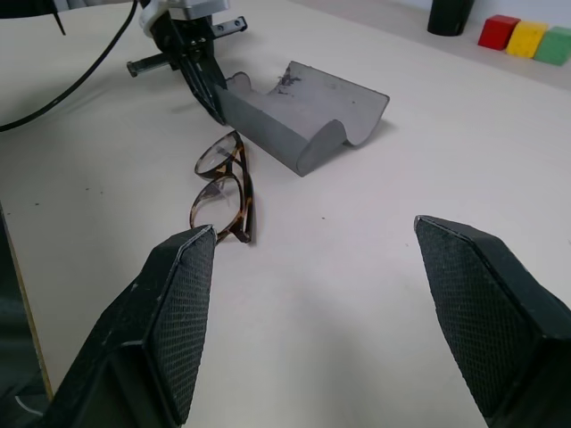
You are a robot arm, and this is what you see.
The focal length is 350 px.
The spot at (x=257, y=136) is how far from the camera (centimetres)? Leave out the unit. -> 32.7
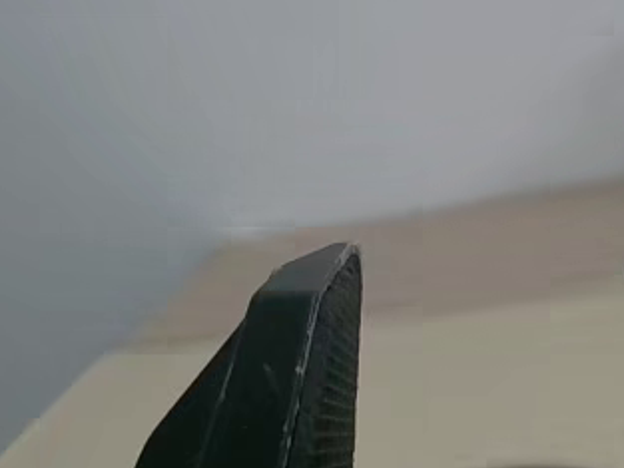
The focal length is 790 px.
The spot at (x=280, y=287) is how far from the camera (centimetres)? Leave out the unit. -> 8.4
